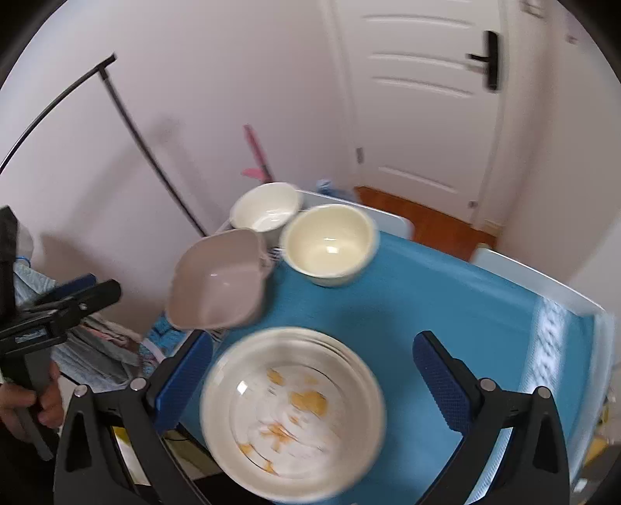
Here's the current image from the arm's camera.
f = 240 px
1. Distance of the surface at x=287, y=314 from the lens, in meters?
approx. 0.31 m
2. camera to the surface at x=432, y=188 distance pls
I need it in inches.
approx. 49 in
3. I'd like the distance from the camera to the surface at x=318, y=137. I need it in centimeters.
approx. 113 cm
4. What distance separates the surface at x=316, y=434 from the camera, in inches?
approx. 8 in
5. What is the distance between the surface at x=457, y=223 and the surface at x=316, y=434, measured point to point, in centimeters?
approx. 145 cm
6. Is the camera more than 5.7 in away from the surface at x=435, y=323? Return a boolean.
true
